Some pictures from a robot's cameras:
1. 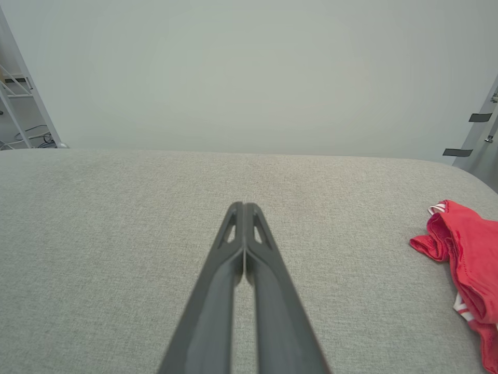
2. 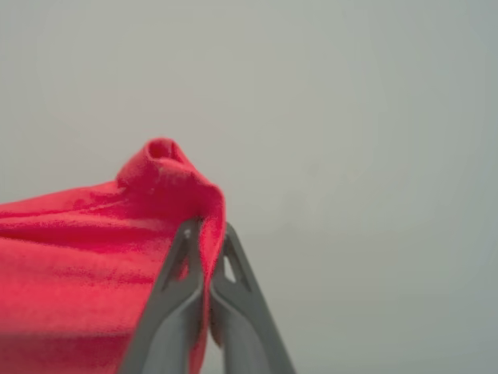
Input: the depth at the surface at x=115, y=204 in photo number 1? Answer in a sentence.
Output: The estimated depth of the surface at x=115, y=204 in photo number 1 from the camera is 35.1 centimetres.
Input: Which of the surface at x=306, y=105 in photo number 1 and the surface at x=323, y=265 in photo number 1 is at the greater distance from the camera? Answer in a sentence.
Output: Ranking the surface at x=306, y=105 in photo number 1 and the surface at x=323, y=265 in photo number 1 by depth, the farther comes out as the surface at x=306, y=105 in photo number 1.
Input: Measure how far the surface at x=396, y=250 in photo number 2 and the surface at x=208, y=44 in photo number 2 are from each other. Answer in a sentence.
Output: distance from the surface at x=396, y=250 in photo number 2 to the surface at x=208, y=44 in photo number 2 is roughly 28.8 centimetres
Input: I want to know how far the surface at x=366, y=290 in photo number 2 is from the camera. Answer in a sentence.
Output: Relative to the camera, the surface at x=366, y=290 in photo number 2 sits at a depth of 46.3 centimetres.
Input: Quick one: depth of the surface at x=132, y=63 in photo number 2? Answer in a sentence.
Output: From the lens, the surface at x=132, y=63 in photo number 2 is about 31.5 centimetres away.
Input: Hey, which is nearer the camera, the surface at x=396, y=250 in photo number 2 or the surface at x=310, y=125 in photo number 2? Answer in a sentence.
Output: Between the surface at x=396, y=250 in photo number 2 and the surface at x=310, y=125 in photo number 2, the one more in the foreground is the surface at x=310, y=125 in photo number 2.
